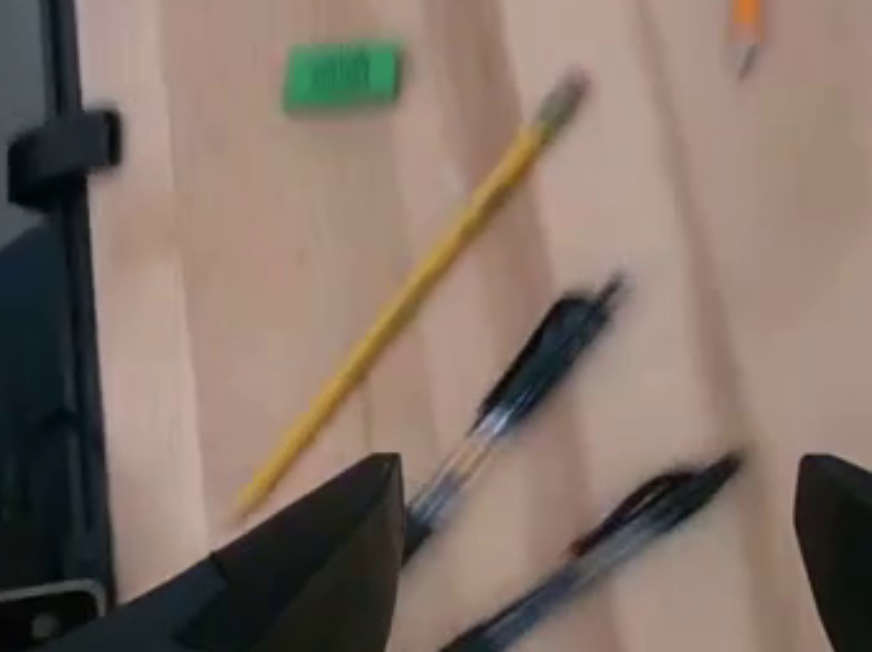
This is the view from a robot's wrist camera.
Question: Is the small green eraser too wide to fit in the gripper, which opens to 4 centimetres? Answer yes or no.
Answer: no

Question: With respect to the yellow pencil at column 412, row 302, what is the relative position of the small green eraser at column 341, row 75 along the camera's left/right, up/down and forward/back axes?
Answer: left by 2.7 centimetres; up by 8.0 centimetres; forward by 1.7 centimetres

